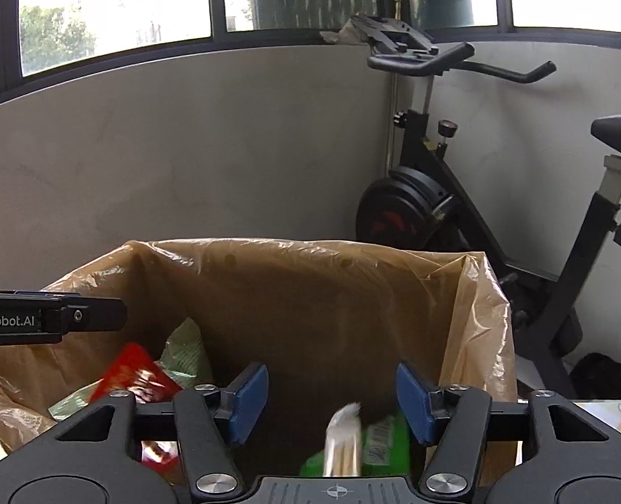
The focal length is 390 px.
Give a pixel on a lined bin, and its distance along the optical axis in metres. (476,310), 0.177 m
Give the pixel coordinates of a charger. I can't spot any charger.
